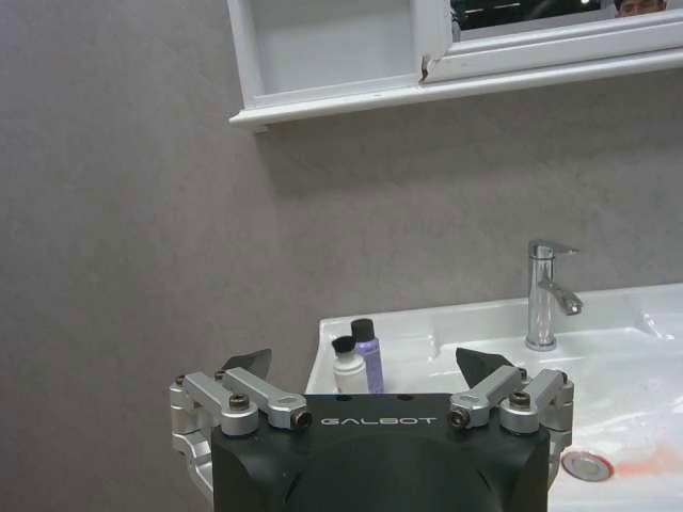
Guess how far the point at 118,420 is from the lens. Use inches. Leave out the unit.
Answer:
35.6
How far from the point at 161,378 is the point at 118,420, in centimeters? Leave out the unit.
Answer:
15.0
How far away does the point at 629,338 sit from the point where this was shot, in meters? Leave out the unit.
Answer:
0.728
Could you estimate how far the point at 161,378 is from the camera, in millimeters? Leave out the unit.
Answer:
876
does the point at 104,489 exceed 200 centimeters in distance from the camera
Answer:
no
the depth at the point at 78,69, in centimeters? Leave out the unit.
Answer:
74.8
